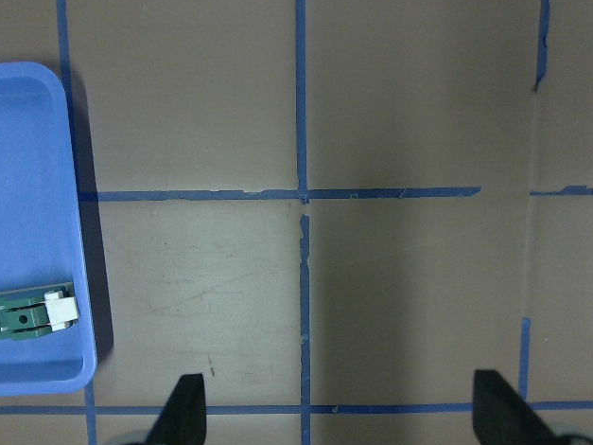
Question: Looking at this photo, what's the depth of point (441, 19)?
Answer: 43.5 centimetres

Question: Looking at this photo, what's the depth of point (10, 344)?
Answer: 47.9 centimetres

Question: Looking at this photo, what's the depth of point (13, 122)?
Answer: 45.1 centimetres

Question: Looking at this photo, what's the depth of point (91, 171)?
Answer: 45.7 centimetres

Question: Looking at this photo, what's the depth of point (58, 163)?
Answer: 45.4 centimetres

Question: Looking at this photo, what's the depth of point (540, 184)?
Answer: 45.4 centimetres

